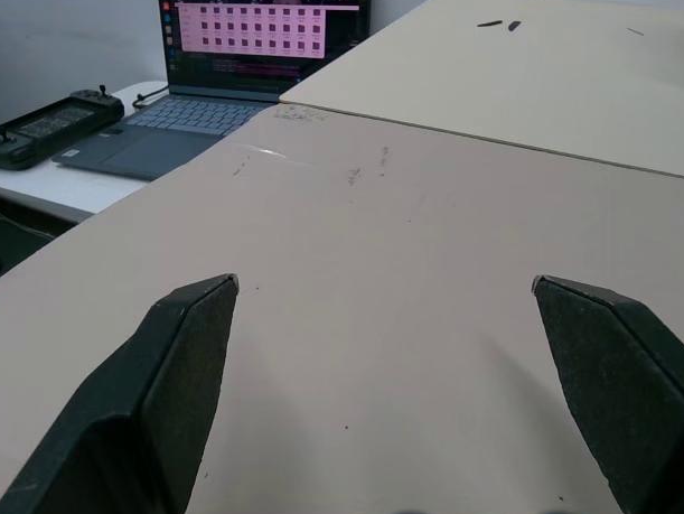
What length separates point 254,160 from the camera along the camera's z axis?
22.9 centimetres

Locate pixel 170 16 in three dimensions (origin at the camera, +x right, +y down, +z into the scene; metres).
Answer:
(-0.268, -0.378, 0.690)

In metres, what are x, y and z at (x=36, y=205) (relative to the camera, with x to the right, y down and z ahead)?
(-0.362, -0.061, 0.521)

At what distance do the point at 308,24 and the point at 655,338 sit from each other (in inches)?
26.41

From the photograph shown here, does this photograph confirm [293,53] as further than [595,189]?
Yes

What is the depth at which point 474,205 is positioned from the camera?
197 millimetres

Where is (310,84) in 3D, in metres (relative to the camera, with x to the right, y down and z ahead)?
(-0.022, -0.123, 0.314)

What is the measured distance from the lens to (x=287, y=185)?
0.691 feet

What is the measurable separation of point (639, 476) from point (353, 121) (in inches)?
9.22

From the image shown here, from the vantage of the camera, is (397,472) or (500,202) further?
(500,202)

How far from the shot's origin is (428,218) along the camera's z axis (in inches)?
7.41

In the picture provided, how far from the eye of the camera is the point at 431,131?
0.255 metres

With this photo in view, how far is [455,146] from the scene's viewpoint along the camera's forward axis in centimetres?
24.1

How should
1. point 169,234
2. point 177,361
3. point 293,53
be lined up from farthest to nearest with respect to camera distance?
1. point 293,53
2. point 169,234
3. point 177,361

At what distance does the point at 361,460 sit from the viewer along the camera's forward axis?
0.108 meters

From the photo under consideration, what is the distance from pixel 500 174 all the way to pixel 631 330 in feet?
0.525

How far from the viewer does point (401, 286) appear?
0.155 meters

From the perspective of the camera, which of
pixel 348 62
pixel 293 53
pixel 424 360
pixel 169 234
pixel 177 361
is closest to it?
pixel 177 361

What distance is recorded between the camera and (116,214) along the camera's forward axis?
0.627 ft

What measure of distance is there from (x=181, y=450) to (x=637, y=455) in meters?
0.072

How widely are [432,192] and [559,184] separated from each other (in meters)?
0.063

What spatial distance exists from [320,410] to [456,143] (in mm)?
177

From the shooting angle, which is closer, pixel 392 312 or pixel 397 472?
pixel 397 472
